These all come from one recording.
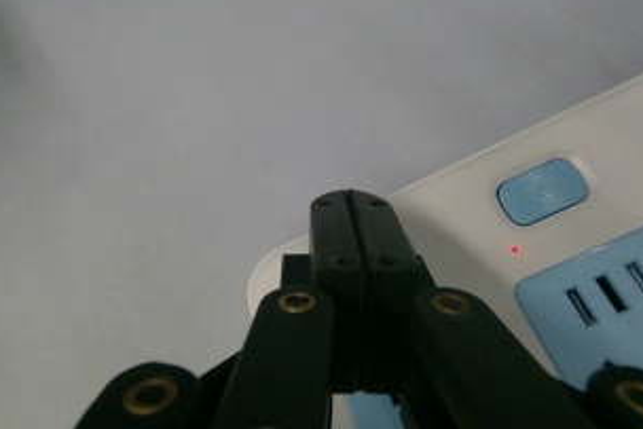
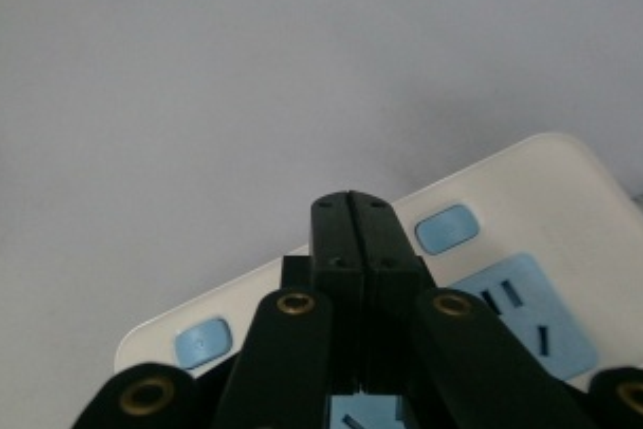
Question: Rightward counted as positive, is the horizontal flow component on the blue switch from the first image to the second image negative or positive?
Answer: negative

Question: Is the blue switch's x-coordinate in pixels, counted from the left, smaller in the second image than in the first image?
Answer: yes

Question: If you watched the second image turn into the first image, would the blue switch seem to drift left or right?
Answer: right

